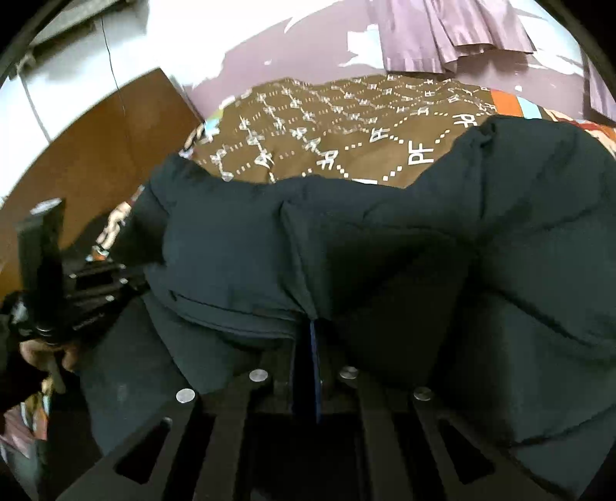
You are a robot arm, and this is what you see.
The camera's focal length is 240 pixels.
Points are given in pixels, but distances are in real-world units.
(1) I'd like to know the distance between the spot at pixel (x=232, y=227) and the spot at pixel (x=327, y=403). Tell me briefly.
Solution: Estimated: 11.8 centimetres.
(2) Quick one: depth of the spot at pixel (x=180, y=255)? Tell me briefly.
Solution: Roughly 16.2 centimetres.
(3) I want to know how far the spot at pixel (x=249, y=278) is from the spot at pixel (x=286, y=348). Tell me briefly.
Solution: Looks like 5.4 centimetres.
